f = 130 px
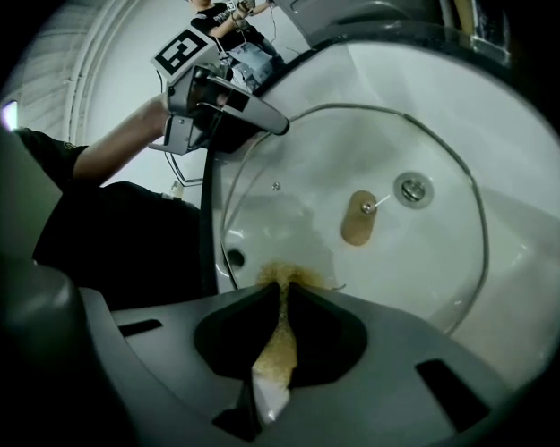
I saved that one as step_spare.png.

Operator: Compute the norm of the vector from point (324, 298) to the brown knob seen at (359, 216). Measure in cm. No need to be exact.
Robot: 10
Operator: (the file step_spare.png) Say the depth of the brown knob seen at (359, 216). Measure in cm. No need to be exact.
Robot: 14
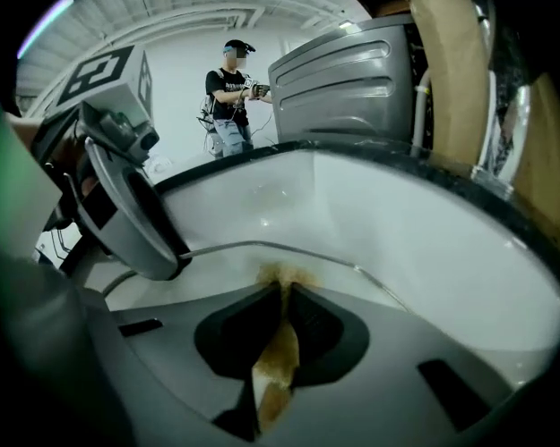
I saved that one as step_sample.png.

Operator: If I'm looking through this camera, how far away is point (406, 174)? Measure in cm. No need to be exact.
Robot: 9
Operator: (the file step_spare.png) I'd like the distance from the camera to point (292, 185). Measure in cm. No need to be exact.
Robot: 20
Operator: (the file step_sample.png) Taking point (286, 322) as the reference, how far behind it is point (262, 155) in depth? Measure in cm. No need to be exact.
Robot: 6
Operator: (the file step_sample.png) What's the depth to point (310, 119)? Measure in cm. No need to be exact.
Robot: 37
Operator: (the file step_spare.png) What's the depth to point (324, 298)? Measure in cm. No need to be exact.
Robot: 7
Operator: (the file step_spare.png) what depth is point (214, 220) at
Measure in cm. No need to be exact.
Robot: 16
